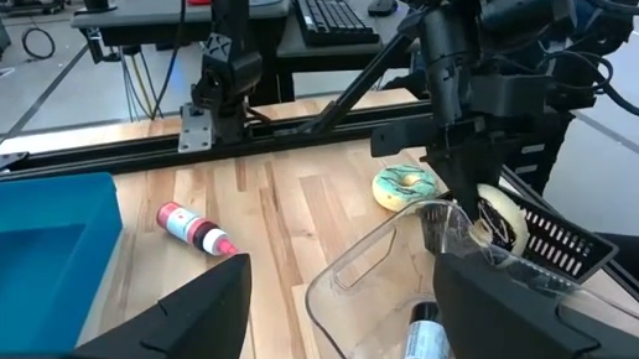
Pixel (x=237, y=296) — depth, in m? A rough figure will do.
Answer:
Pixel (x=237, y=296) sits about 0.09 metres away.
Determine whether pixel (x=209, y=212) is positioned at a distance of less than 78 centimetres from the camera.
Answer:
yes
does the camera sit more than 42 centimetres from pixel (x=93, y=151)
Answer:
yes
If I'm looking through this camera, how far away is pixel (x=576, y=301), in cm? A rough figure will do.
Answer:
I'd say 33 centimetres.
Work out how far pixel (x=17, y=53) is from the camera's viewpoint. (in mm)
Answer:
I'd say 4047 millimetres.
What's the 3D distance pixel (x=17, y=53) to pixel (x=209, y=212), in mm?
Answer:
About 4787 millimetres apart.
